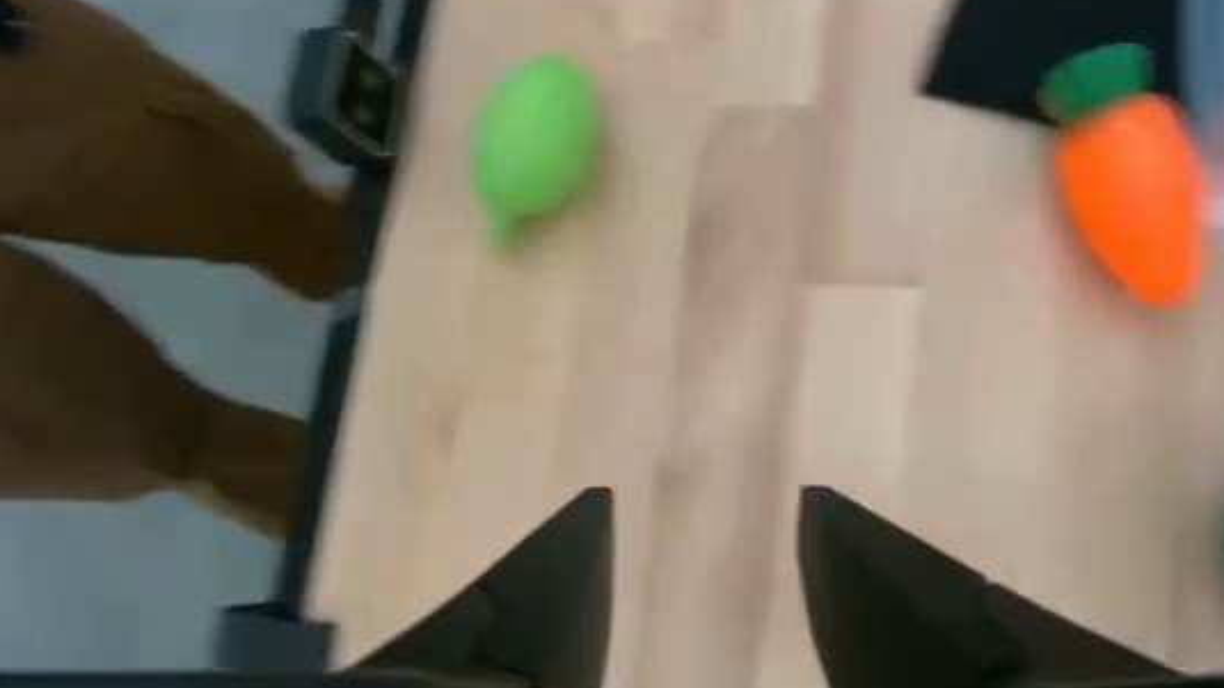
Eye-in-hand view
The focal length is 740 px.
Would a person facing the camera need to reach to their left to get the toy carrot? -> yes
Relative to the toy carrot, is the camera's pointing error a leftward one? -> yes
